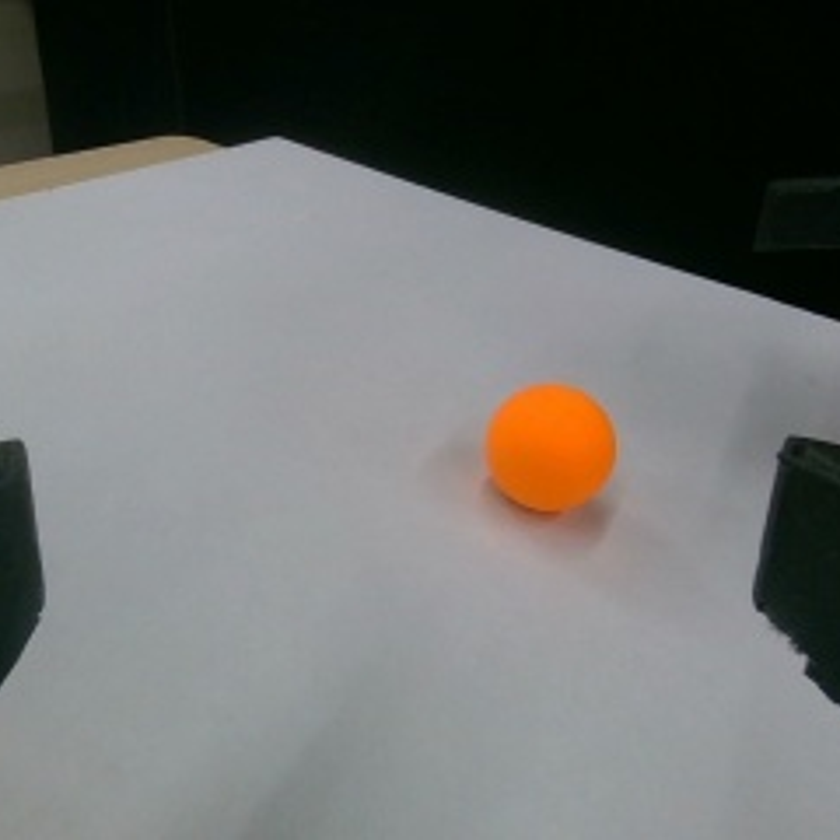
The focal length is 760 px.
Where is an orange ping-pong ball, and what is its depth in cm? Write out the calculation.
Position in the image: (551, 439)
Edges: (551, 383), (551, 512)
Apparent size = 512 − 383 = 129 px
Real size ≈ 4.0 cm
Distance from the camera = focal length × real size / apparent size = 760 × 4.0 / 129 = 23.6 cm
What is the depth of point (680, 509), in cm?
25.7
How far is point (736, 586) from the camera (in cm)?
23.0
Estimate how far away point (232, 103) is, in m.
1.195
